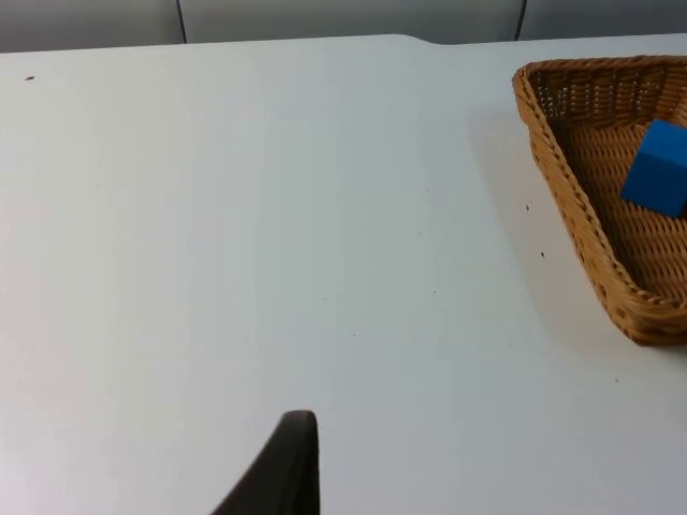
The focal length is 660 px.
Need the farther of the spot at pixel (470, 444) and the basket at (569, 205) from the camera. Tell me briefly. The basket at (569, 205) is the farther one.
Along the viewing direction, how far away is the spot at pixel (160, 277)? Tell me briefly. 0.510 m, roughly.
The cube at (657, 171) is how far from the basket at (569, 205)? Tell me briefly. I get 0.083 m.
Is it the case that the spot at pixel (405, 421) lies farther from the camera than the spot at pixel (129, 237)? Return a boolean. False
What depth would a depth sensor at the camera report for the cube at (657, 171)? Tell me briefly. Close to 0.521 m.
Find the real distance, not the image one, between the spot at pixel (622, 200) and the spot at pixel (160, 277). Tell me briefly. Around 0.383 m.
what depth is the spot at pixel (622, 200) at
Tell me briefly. The depth is 0.557 m.
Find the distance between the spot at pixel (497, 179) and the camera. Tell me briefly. It's 0.590 m away.
